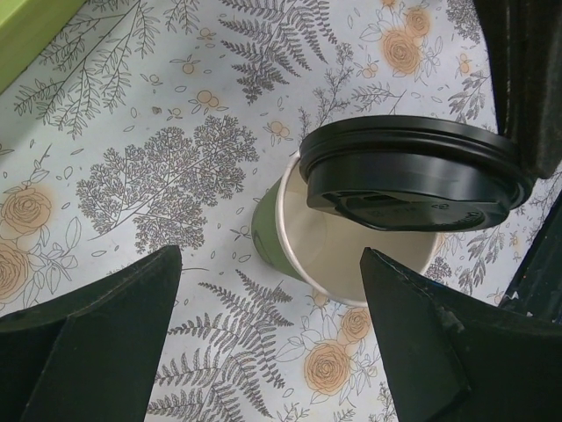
At what distance from the camera does the surface at <401, 82> appear?
Answer:
32.1 cm
Find the depth of the surface at <54, 280>.
Answer:
21.6 cm
Calculate the distance from the surface at <208, 225> to the surface at <38, 229>.
Answer:
10.8 cm
which of the surface at <38, 229> and the surface at <154, 37> does the camera see from farther away
Answer:
The surface at <154, 37>
